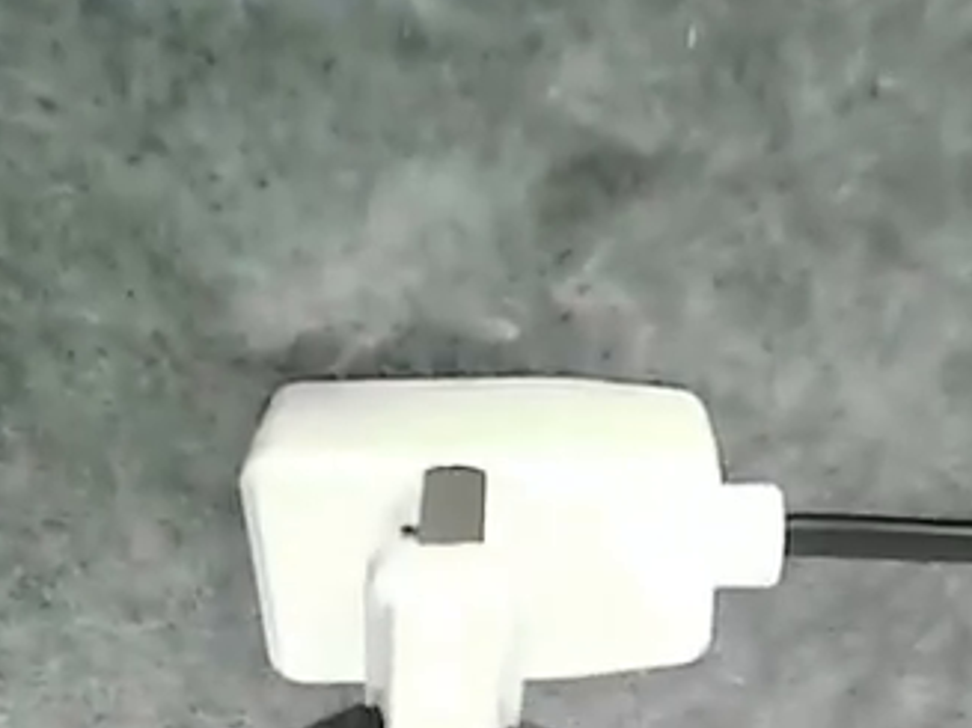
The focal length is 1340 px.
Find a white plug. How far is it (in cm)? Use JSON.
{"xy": [616, 524], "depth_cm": 13.8}
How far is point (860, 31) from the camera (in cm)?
12.4
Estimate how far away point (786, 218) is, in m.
0.134
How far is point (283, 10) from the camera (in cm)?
12.9
